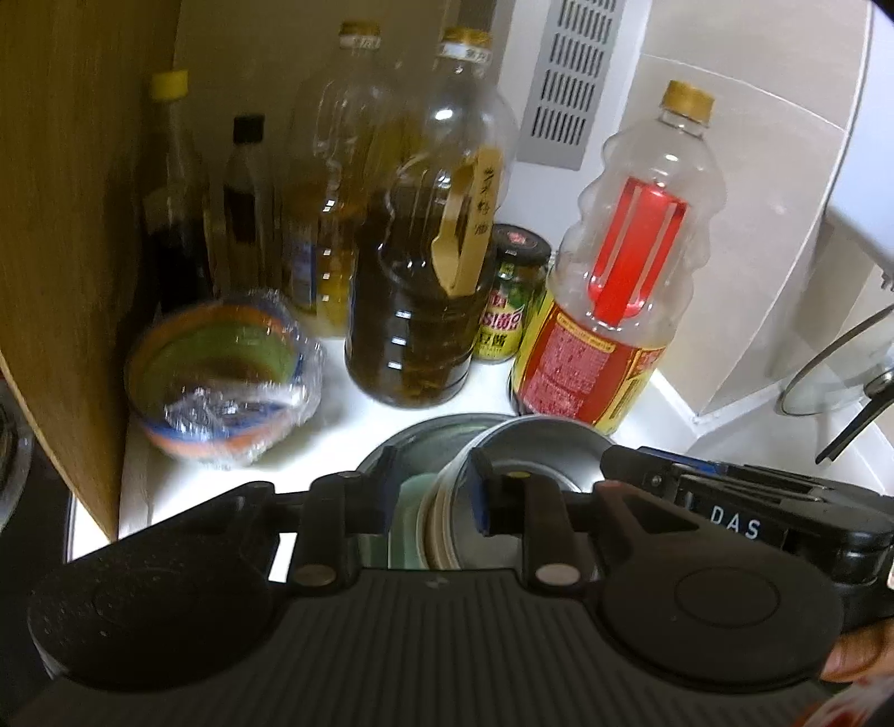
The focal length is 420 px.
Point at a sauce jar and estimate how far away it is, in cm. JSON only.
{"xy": [510, 291], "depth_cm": 35.6}
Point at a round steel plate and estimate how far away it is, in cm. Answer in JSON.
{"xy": [413, 448], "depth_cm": 28.2}
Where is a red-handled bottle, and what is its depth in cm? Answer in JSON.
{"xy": [626, 268], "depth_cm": 24.0}
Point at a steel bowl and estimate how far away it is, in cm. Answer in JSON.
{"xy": [536, 448], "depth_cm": 20.1}
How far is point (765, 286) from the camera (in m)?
0.24
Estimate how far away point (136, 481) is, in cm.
23.4
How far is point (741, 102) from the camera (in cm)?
22.1
